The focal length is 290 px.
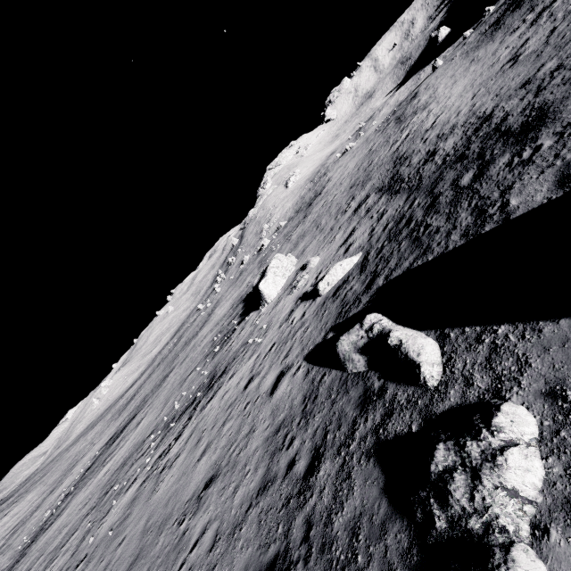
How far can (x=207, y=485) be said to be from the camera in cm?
1102

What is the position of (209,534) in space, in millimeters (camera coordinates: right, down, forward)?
(-2355, 7697, 8812)

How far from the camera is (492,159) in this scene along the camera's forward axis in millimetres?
11258

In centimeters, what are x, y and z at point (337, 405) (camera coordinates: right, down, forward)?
(152, 348, 829)

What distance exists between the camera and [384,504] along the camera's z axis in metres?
5.16

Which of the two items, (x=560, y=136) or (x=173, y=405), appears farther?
(x=173, y=405)

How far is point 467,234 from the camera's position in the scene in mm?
9000

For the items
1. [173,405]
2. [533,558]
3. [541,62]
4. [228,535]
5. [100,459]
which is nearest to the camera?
[533,558]

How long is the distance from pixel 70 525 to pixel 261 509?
2384 centimetres

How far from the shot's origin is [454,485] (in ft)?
13.9

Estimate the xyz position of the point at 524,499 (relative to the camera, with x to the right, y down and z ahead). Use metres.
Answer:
(3.06, 2.74, 3.66)

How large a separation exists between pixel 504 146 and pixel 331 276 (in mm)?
9077

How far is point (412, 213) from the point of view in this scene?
552 inches

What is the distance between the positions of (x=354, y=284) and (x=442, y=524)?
10202mm

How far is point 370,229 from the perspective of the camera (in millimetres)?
17500

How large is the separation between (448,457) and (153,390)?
42847mm

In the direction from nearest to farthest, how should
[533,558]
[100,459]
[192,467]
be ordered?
1. [533,558]
2. [192,467]
3. [100,459]

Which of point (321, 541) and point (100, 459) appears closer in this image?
point (321, 541)

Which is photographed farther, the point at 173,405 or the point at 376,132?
the point at 376,132

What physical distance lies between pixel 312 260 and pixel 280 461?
15853mm

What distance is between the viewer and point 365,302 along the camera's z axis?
37.4 feet

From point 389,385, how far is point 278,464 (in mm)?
4287

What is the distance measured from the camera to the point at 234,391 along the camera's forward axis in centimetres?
1600
